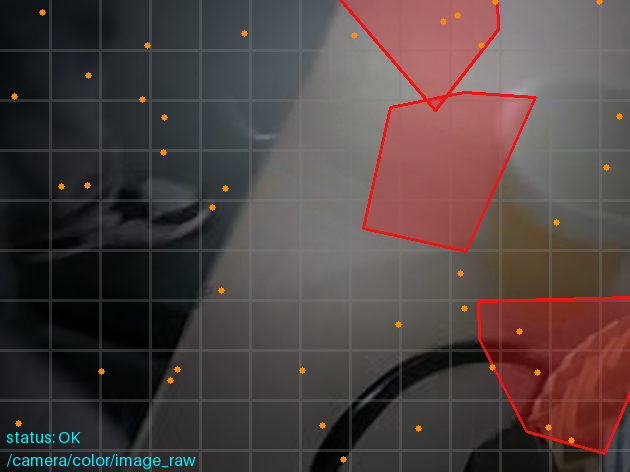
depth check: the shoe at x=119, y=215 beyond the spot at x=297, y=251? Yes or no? yes
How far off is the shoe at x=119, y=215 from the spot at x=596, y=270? The distance is about 40.4 inches.
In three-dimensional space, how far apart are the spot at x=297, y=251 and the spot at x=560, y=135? Just about 4.7 inches.
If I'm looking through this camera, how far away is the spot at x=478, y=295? The depth is 15.0 inches.
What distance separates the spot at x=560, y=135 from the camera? Looks like 14.1 inches.
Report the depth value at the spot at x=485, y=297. Around 15.0 inches.
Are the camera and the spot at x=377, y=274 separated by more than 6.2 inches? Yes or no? yes
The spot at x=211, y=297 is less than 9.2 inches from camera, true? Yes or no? no
